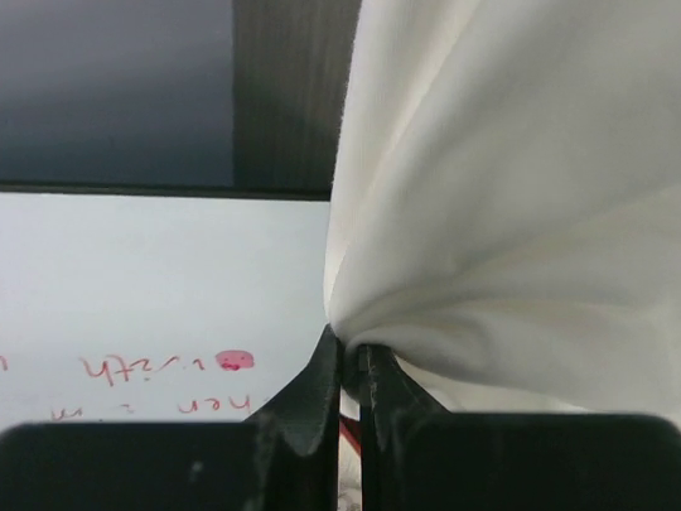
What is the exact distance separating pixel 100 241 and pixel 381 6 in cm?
23.8

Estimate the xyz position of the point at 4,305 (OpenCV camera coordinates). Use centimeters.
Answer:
(-22.6, 3.4, 34.1)

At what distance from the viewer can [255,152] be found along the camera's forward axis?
45.8 cm

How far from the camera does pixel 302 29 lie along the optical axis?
1.062 feet

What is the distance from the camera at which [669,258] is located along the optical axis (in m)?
0.174

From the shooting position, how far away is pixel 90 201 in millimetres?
285

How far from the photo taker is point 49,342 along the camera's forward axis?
0.369 meters

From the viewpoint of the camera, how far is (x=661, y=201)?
17.0 cm

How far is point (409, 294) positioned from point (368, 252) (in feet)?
0.059

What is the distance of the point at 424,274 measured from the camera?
0.153 metres

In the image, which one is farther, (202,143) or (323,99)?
(202,143)

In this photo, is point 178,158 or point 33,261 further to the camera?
point 178,158

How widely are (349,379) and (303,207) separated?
19.6 cm

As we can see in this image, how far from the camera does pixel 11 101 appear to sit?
358 millimetres

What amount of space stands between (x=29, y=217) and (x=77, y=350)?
127 millimetres

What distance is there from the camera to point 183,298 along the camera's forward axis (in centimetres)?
34.0

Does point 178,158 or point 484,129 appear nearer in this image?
point 484,129

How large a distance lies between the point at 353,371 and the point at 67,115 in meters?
0.373

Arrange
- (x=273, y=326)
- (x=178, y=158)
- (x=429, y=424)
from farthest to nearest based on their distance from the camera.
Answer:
(x=178, y=158) → (x=273, y=326) → (x=429, y=424)

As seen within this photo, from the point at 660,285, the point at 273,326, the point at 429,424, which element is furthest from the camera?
the point at 273,326

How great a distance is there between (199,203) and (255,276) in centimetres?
6.4

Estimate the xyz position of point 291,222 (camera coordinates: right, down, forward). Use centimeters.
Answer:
(-2.8, -1.9, 29.6)

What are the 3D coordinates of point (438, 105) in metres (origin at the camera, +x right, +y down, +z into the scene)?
(0.029, -0.044, 0.145)
